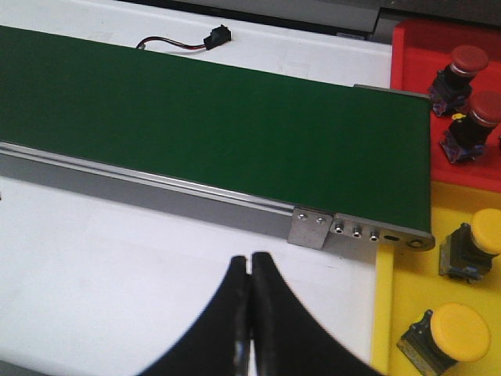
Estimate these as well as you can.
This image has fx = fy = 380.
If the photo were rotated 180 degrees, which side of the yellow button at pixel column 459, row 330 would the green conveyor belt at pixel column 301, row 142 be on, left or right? right
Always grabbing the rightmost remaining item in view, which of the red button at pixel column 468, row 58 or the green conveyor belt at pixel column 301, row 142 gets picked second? the green conveyor belt
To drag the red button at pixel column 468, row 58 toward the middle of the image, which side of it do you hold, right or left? left
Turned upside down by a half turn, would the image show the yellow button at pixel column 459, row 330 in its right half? no
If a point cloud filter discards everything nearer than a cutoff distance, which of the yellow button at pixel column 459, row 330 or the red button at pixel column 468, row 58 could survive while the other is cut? the red button
